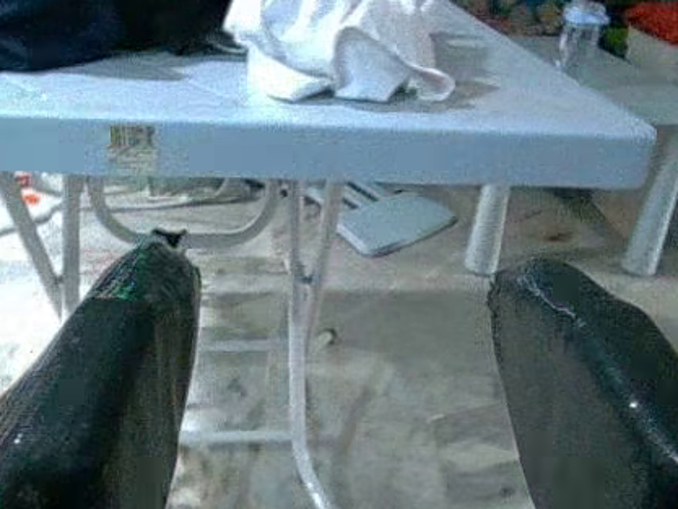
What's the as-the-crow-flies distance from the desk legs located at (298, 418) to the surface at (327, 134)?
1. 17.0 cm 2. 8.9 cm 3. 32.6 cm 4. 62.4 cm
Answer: 4. 62.4 cm
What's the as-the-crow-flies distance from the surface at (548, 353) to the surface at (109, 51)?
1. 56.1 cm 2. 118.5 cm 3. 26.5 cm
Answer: 1. 56.1 cm
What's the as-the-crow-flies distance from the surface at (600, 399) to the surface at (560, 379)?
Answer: 0.9 cm
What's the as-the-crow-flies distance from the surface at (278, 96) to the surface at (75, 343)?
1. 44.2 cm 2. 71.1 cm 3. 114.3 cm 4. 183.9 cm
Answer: 1. 44.2 cm
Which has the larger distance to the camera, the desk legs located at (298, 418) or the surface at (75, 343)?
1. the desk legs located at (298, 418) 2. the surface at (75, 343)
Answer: 1. the desk legs located at (298, 418)
